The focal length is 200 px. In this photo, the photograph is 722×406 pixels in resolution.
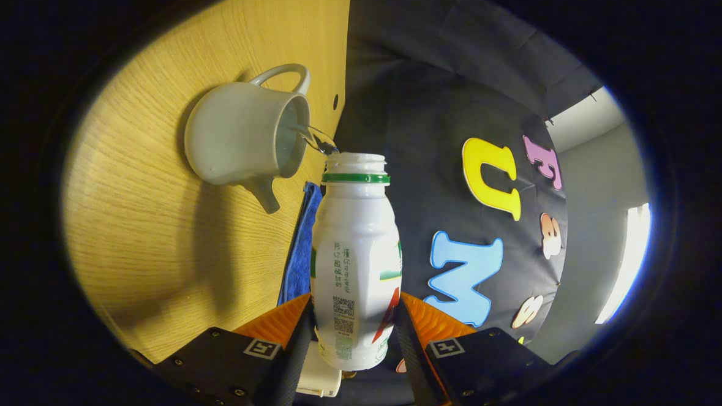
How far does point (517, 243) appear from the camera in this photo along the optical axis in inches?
21.24

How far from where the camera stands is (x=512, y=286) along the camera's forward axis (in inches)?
19.55

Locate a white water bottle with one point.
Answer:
[355,262]

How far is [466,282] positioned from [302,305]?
0.559 meters

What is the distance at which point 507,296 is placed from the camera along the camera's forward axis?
1.594 feet

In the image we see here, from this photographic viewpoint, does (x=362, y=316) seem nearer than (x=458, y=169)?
Yes

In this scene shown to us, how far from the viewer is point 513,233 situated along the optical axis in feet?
1.795

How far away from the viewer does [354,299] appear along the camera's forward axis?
3.55 inches

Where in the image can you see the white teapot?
(239, 136)

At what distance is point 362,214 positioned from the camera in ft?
0.305

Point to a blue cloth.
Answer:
(299, 250)

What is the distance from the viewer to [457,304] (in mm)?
470

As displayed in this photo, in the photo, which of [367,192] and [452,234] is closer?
[367,192]

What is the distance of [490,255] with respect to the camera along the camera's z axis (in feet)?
1.687

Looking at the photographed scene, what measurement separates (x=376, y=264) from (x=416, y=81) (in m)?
0.839

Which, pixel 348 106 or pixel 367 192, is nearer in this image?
pixel 367 192

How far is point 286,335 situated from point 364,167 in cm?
10.5

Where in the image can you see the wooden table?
[162,244]

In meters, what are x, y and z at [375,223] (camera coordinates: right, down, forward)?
(0.007, 0.011, 0.093)

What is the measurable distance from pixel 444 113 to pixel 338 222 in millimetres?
782

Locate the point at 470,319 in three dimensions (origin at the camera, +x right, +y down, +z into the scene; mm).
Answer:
(367, 427, 458)
